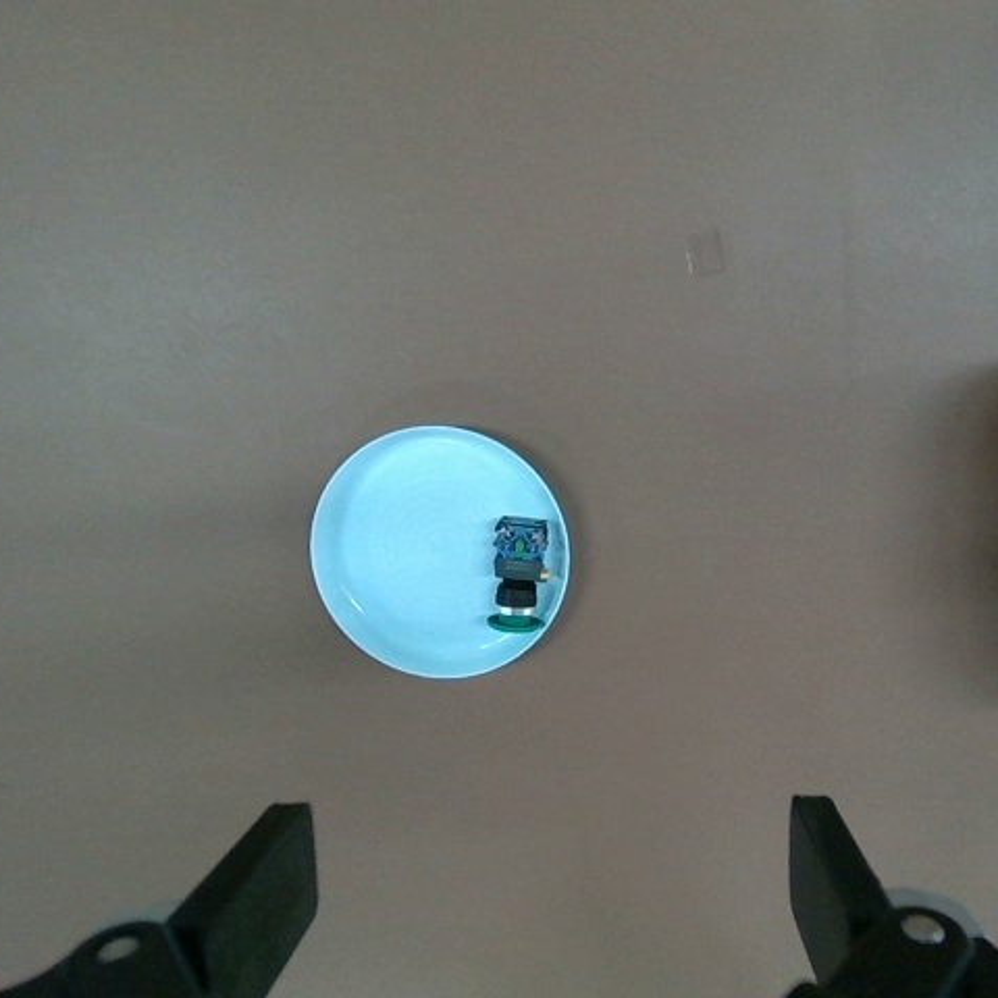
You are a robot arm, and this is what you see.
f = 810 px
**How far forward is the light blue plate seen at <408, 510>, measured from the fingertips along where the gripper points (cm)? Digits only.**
42.0

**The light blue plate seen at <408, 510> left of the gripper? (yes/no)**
yes

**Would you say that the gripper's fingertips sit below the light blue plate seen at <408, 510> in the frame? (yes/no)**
yes

